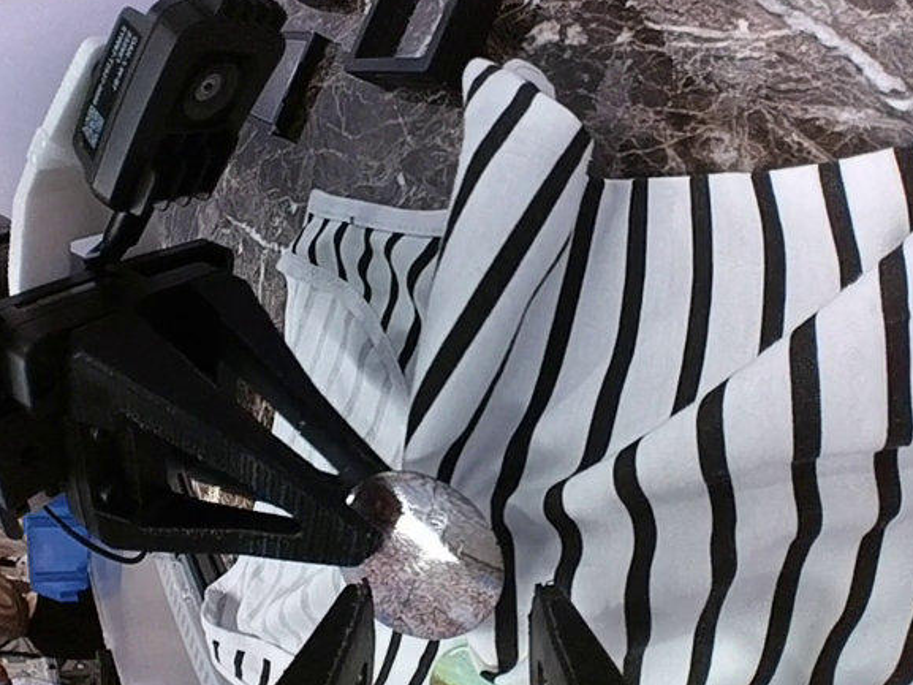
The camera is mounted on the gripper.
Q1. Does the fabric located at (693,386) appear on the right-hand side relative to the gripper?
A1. Yep.

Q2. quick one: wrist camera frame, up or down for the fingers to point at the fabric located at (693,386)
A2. up

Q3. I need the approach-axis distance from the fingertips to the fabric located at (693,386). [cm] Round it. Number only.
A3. 4

